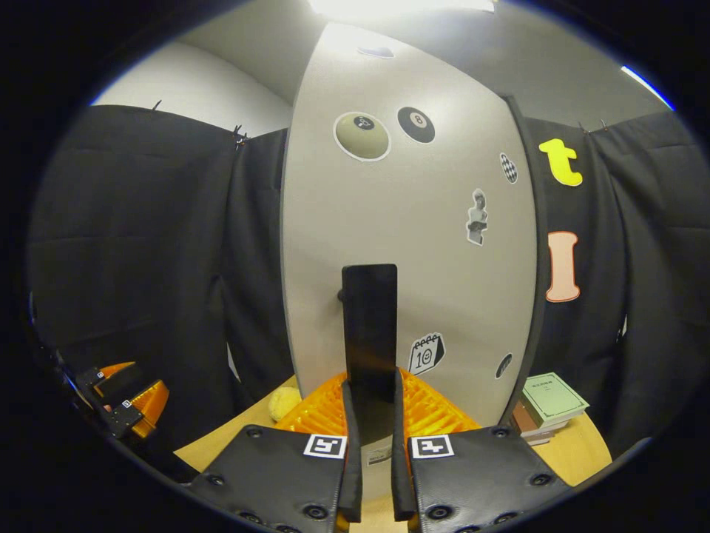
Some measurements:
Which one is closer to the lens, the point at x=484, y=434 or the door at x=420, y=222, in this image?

Closer: the point at x=484, y=434

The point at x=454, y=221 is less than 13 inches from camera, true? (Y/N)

Y.

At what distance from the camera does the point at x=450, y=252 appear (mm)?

Roughly 176 millimeters from the viewpoint.

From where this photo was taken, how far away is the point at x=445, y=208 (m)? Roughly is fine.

Roughly 0.17 meters from the viewpoint.

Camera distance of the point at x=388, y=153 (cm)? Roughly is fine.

Somewhere near 15 centimeters.

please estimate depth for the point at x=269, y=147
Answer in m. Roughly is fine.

Maybe 0.57 meters.

